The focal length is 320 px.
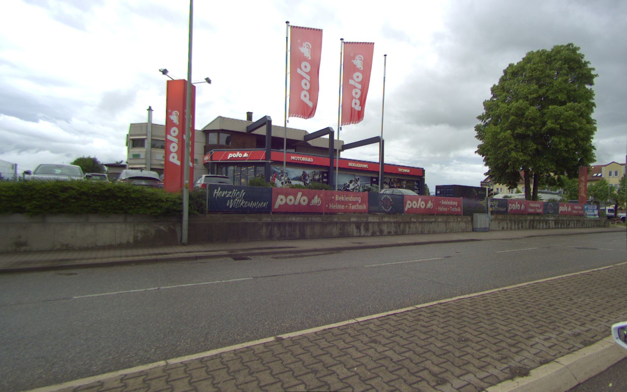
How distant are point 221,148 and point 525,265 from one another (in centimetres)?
2807

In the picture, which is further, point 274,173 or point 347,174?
point 347,174

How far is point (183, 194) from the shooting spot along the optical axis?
1083cm

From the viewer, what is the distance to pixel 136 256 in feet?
27.6

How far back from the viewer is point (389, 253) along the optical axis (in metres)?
9.95

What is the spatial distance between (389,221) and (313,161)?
17843 mm

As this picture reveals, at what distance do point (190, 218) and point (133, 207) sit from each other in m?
1.79

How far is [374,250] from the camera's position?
10576 millimetres

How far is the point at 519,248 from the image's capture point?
38.3 feet

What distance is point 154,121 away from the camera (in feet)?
106

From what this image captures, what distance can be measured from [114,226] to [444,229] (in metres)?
16.2

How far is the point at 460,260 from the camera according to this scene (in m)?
8.79

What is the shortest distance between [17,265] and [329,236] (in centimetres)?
995

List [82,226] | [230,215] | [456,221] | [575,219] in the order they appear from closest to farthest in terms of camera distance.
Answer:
[82,226], [230,215], [456,221], [575,219]

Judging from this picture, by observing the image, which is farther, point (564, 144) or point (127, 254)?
point (564, 144)

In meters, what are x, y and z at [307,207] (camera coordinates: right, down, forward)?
(-0.34, 0.38, 13.90)

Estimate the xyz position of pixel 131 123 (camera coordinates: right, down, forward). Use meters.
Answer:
(-18.41, -7.13, 32.05)

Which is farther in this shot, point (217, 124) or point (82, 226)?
point (217, 124)

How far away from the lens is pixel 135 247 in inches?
386

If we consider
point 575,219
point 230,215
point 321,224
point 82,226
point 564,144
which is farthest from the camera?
point 564,144

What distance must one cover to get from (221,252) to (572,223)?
30.6 metres

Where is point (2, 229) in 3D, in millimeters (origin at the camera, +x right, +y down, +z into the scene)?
(-8463, 810, 8679)

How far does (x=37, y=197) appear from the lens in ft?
29.6
